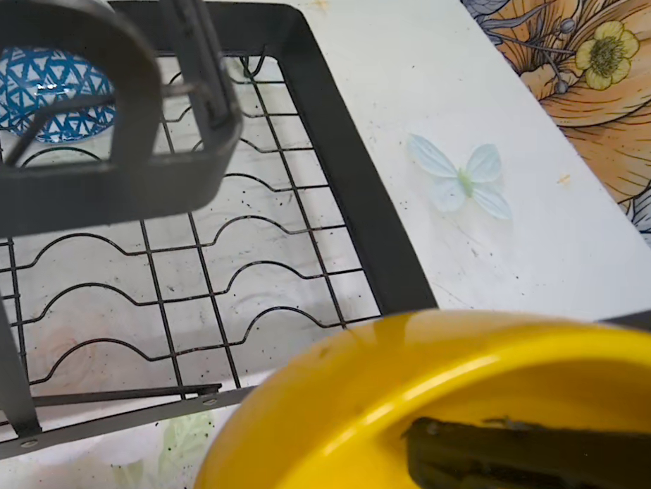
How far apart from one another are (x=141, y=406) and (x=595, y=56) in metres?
0.624

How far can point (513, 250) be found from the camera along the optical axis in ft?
1.649

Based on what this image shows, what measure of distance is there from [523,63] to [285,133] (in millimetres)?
422

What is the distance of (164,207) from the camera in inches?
3.47

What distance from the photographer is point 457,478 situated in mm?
108

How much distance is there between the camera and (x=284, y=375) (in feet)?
0.277

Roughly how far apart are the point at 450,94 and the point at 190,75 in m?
0.520

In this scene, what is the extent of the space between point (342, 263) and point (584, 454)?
0.292 metres

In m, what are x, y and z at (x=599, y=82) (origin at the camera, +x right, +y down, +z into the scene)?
(0.290, -0.168, 0.662)

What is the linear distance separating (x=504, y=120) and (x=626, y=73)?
146mm

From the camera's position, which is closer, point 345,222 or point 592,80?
point 345,222

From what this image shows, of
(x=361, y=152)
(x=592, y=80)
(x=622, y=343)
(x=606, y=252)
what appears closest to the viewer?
(x=622, y=343)

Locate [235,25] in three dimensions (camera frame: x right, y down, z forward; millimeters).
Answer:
(-79, -175, 408)

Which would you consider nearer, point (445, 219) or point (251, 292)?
point (251, 292)

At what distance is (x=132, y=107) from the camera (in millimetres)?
63

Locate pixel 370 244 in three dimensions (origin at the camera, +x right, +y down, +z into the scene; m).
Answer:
(0.028, 0.000, 0.376)

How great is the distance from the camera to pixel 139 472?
26.6 centimetres

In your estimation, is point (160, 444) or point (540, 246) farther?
point (540, 246)

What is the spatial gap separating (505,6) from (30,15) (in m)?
0.759

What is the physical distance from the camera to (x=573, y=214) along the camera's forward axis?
0.564m

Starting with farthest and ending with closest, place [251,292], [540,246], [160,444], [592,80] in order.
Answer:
[592,80]
[540,246]
[251,292]
[160,444]

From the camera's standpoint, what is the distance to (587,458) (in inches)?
3.72

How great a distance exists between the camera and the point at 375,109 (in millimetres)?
515
